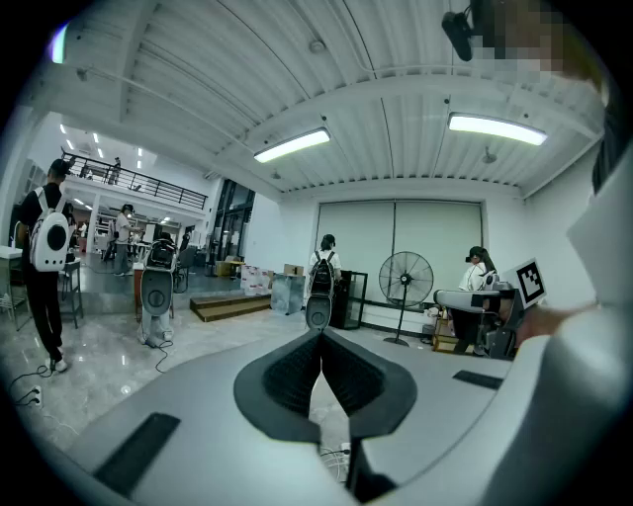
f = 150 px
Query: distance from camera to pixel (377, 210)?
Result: 9.6 feet
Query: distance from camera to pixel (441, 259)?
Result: 7.4 feet
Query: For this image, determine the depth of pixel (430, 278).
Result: 5.9 feet
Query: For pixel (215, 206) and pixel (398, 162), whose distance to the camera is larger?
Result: pixel (215, 206)
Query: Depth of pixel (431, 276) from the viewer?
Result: 5.9 feet
